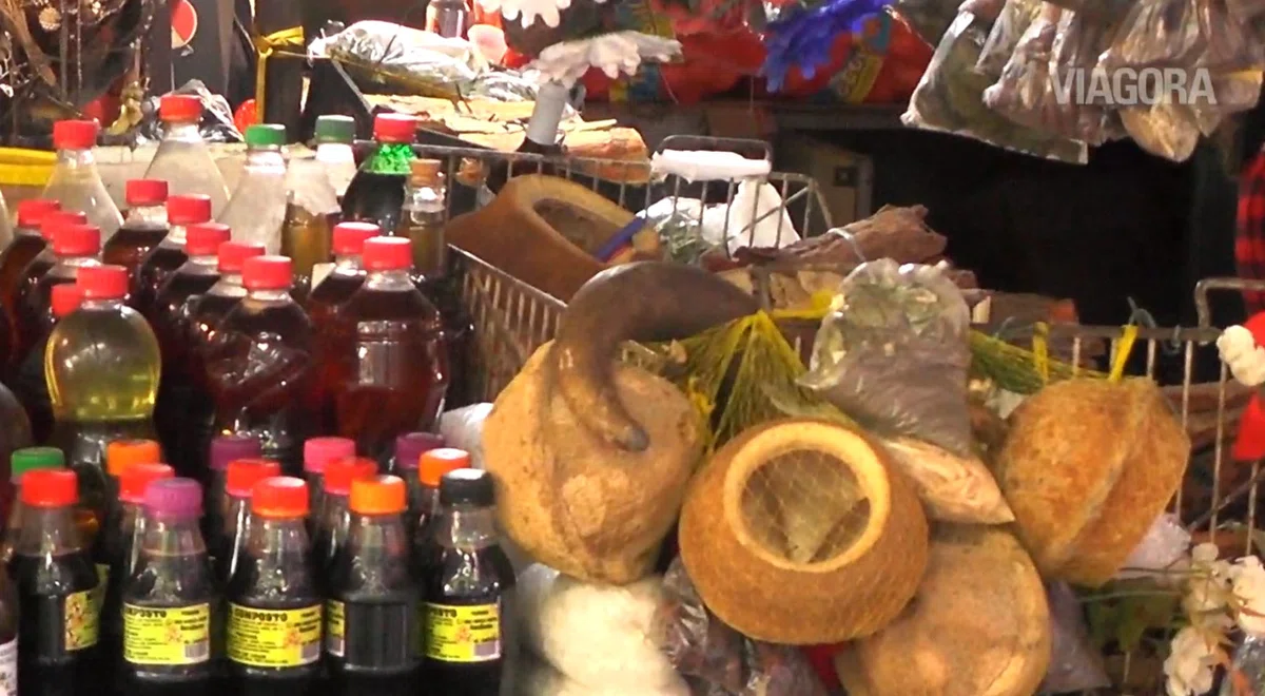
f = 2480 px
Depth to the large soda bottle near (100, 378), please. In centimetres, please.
152.9
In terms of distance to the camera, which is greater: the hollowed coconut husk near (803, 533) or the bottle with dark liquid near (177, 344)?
bottle with dark liquid
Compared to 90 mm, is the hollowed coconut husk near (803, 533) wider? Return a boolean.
true
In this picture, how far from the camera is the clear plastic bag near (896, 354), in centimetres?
138.8
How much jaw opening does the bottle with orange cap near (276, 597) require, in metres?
0.054
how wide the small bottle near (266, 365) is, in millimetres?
65
